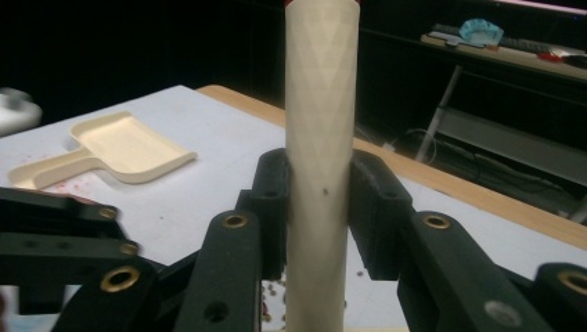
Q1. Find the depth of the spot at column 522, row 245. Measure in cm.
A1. Approx. 36.0 centimeters.

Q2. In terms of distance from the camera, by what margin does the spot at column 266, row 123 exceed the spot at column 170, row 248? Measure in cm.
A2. Approx. 24.0 centimeters.

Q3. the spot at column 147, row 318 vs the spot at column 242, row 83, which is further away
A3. The spot at column 242, row 83.

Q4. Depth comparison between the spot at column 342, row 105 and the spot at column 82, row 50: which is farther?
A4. The spot at column 82, row 50.

